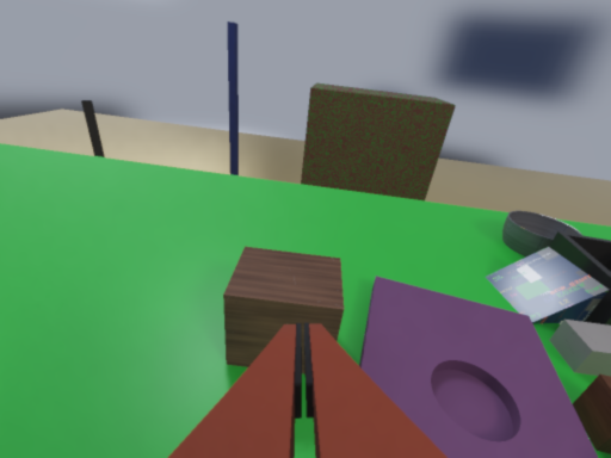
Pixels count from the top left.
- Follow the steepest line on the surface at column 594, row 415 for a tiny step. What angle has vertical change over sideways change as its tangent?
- 90 deg.
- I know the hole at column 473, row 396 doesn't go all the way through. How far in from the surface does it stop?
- 1.0 cm.
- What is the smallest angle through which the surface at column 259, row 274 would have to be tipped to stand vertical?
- 90 deg.
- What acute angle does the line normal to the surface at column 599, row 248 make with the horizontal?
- 0 deg.
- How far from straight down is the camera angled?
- 61 deg.
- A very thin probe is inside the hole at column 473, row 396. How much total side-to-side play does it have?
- 5.1 cm.
